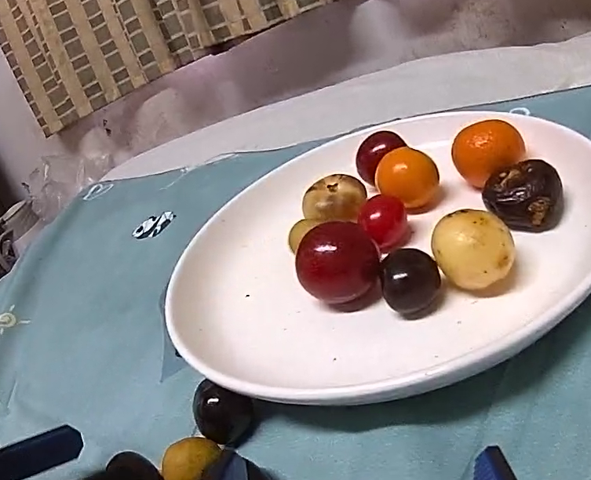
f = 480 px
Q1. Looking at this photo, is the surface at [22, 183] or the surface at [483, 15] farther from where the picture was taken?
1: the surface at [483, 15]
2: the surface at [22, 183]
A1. 2

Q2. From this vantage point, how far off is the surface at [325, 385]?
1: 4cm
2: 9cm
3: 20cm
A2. 3

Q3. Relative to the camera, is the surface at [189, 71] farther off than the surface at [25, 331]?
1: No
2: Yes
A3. 2

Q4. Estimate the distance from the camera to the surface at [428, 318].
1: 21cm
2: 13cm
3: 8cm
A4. 1

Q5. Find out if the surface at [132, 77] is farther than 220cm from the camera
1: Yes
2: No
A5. 2

